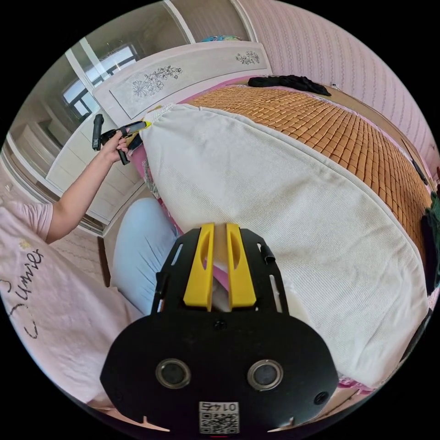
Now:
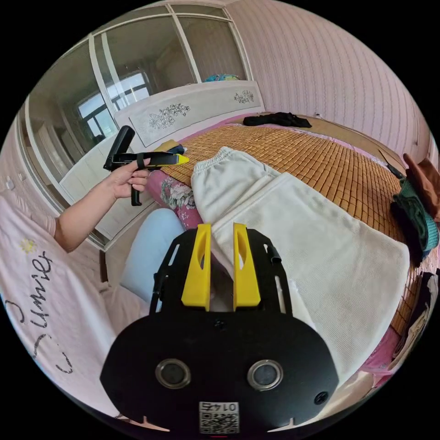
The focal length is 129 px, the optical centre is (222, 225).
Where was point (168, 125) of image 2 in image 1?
[156, 91]
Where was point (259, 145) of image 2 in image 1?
[273, 107]
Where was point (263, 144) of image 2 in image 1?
[277, 106]
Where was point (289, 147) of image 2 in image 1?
[312, 114]
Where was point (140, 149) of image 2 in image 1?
[125, 121]
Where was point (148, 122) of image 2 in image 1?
[132, 91]
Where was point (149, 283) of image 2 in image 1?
[138, 299]
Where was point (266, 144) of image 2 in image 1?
[282, 107]
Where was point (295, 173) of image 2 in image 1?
[328, 151]
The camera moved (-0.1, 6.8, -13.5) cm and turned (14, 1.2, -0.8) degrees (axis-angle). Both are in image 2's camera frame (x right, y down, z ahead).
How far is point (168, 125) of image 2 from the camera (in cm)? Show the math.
Match in image 1: (156, 91)
Lens distortion: too large to triangulate
Depth ≈ 95.0 cm
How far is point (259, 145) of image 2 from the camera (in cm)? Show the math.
Match in image 1: (273, 107)
Lens distortion: too large to triangulate
Depth ≈ 61.3 cm
